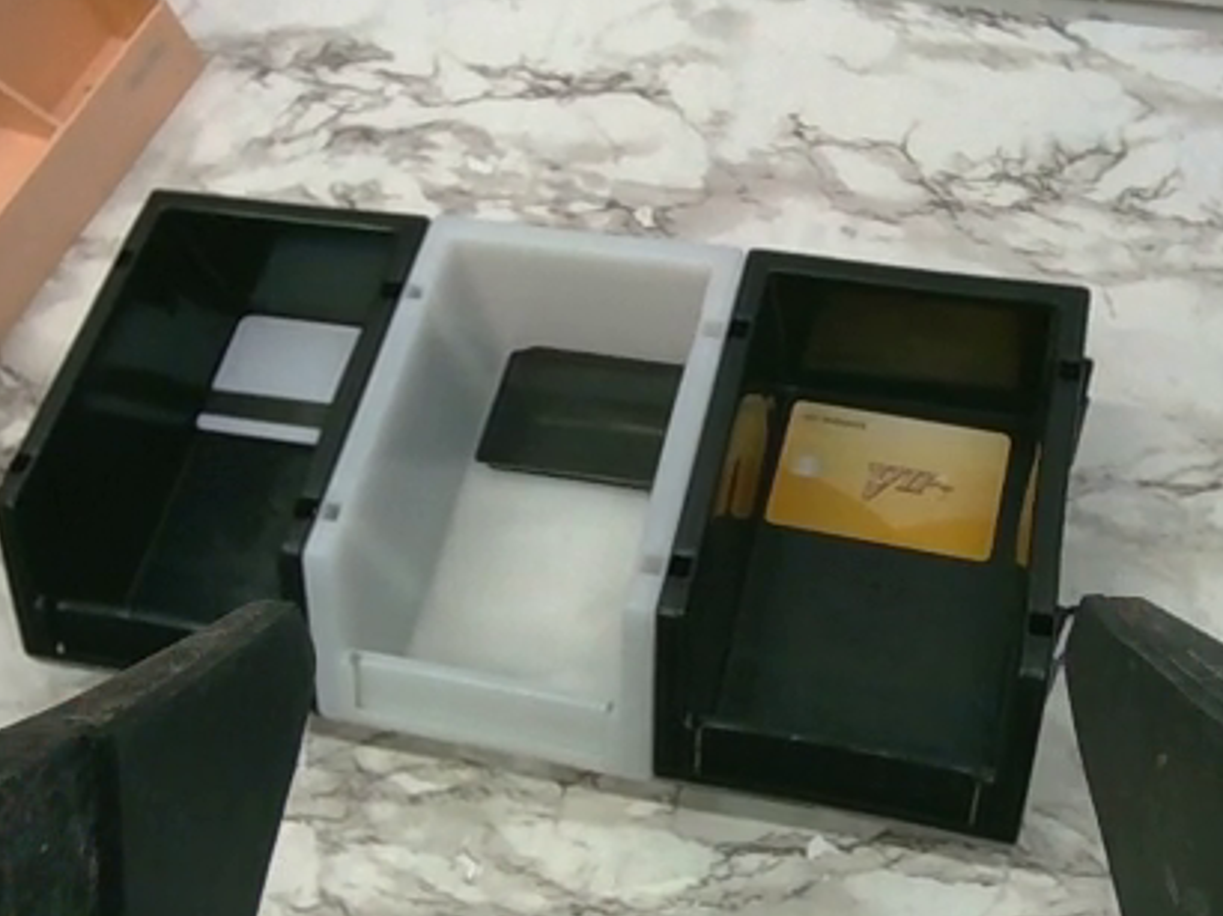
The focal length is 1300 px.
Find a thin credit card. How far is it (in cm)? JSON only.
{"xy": [884, 481], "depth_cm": 49.7}
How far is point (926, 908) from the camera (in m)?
0.428
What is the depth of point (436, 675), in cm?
43.6
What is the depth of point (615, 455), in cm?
51.1
